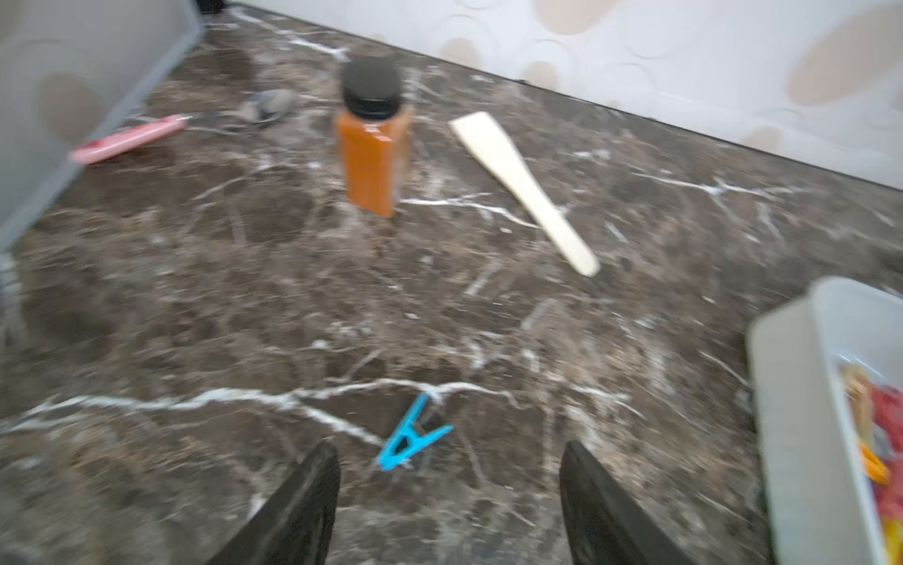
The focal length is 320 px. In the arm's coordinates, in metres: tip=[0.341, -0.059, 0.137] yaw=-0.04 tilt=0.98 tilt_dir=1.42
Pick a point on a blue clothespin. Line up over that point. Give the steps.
Blue clothespin: pixel (410, 439)
Where the gripper would land: (414, 463)
Error right in the picture ≈ -0.005 m
Error up in the picture ≈ 0.014 m
Picture right, in the arm's axes = (cos(yaw), sin(yaw)) = (cos(-0.04), sin(-0.04)) = (0.999, -0.040)
Picture up, in the arm's axes = (-sin(yaw), cos(yaw)) = (0.040, 0.999)
Move = error right × picture right + error up × picture up = -0.005 × (0.999, -0.040) + 0.014 × (0.040, 0.999) = (-0.004, 0.014) m
Target = tip + move = (0.341, -0.059) + (-0.004, 0.014) = (0.337, -0.045) m
Length of the move = √((-0.004)² + 0.014²) = 0.015 m
Already lined up (within 0.02 m)? 0.015 < 0.02, so yes
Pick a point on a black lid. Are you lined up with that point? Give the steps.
Black lid: pixel (372, 87)
Where the gripper would land: (414, 463)
Error right in the picture ≈ -0.045 m
Error up in the picture ≈ 0.192 m
Picture right, in the arm's axes = (cos(yaw), sin(yaw)) = (cos(-0.04), sin(-0.04)) = (0.999, -0.040)
Picture up, in the arm's axes = (-sin(yaw), cos(yaw)) = (0.040, 0.999)
Move = error right × picture right + error up × picture up = -0.045 × (0.999, -0.040) + 0.192 × (0.040, 0.999) = (-0.037, 0.194) m
Target = tip + move = (0.341, -0.059) + (-0.037, 0.194) = (0.304, 0.135) m
Length of the move = √((-0.037)² + 0.194²) = 0.197 m
Lined up (within 0.02 m)? 0.197 ≥ 0.02, so no
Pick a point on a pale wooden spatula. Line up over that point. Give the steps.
Pale wooden spatula: pixel (523, 187)
Where the gripper would land: (414, 463)
Error right in the picture ≈ 0.099 m
Error up in the picture ≈ 0.233 m
Picture right, in the arm's axes = (cos(yaw), sin(yaw)) = (cos(-0.04), sin(-0.04)) = (0.999, -0.040)
Picture up, in the arm's axes = (-sin(yaw), cos(yaw)) = (0.040, 0.999)
Move = error right × picture right + error up × picture up = 0.099 × (0.999, -0.040) + 0.233 × (0.040, 0.999) = (0.108, 0.229) m
Target = tip + move = (0.341, -0.059) + (0.108, 0.229) = (0.449, 0.170) m
Length of the move = √(0.108² + 0.229²) = 0.253 m
Already lined up (within 0.02 m)? 0.253 ≥ 0.02, so no
